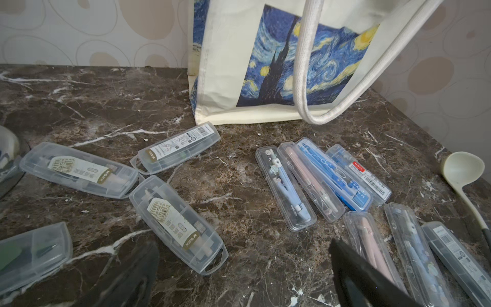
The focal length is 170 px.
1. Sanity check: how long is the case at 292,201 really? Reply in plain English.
I'd put the case at 292,201 at 5.4 inches.
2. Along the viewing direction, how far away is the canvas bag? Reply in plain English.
It's about 9.4 inches away.
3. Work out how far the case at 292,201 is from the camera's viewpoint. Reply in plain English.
Its depth is about 10.1 inches.
